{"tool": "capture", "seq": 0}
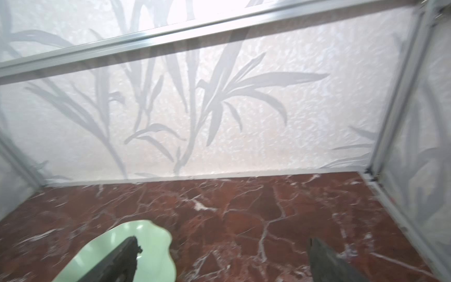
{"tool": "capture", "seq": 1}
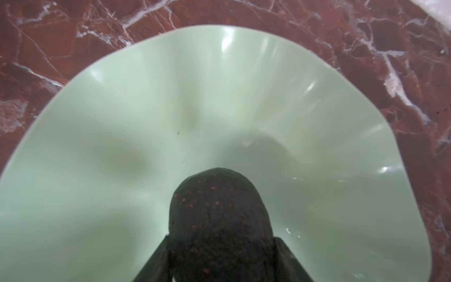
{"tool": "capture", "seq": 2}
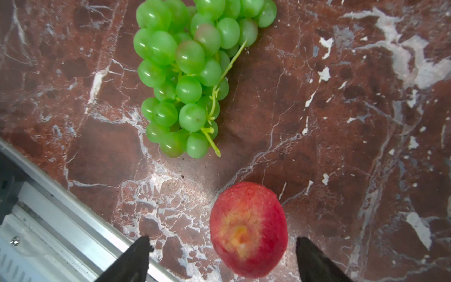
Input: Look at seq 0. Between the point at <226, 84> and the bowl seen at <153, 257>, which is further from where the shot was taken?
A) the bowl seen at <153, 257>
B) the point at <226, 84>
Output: B
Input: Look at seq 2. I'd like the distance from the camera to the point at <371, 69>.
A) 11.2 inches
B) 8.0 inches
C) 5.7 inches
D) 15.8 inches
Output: C
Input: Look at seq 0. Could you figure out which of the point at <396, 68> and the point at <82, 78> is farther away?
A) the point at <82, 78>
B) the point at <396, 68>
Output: A
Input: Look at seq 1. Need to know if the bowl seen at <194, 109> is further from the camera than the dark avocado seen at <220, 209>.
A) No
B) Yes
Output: B
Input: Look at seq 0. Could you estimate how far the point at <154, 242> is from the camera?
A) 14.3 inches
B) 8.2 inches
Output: A
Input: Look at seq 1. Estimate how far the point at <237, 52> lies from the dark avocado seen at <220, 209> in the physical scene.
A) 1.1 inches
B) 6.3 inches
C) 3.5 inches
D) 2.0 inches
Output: C
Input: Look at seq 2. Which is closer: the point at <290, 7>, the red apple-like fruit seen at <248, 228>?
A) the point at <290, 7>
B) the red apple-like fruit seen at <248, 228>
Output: B
